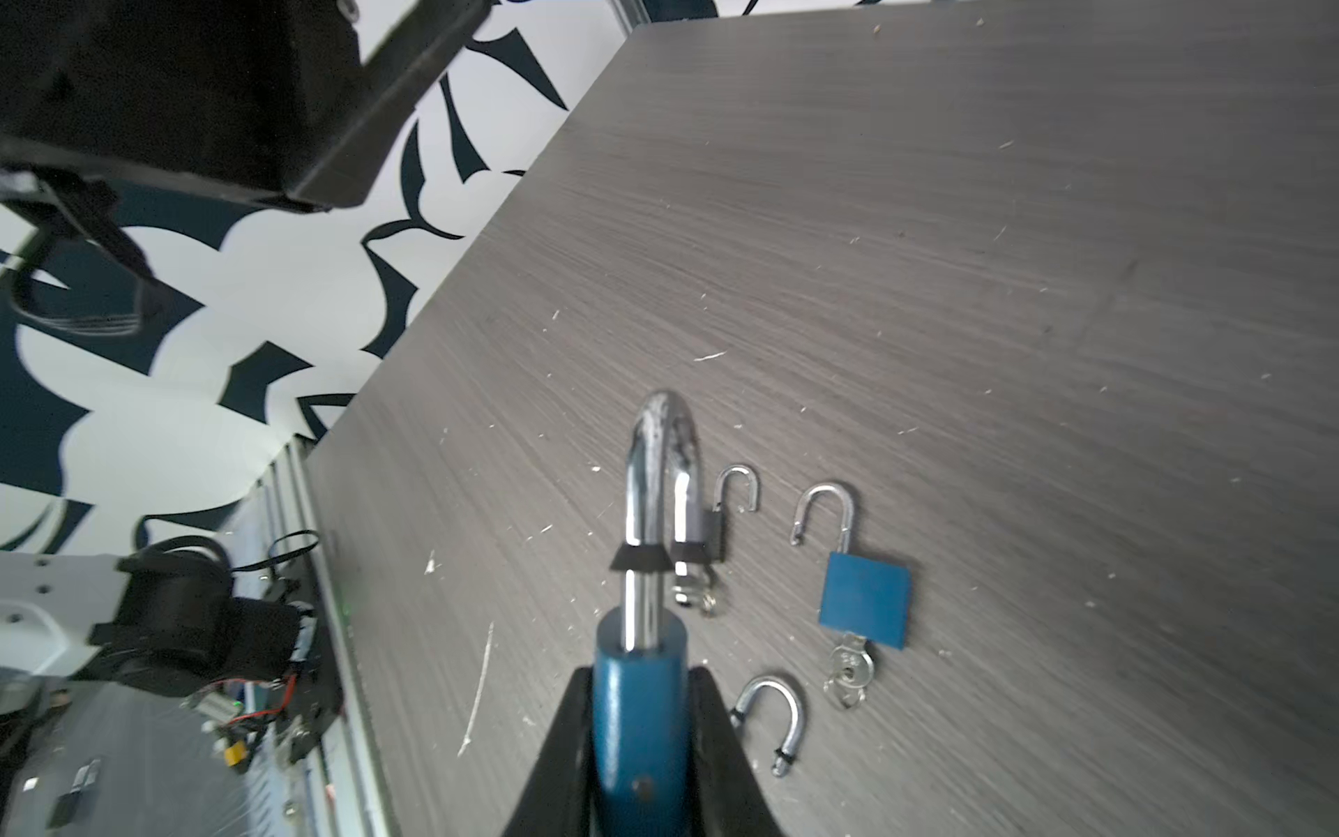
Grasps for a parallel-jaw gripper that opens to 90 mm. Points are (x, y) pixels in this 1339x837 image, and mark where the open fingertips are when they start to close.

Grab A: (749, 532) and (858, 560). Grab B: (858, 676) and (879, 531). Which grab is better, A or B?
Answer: B

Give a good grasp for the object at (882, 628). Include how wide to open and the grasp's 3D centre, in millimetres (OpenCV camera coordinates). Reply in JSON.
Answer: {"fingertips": [[805, 584], [935, 619]], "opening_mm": 59, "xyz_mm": [113, 83, 233]}

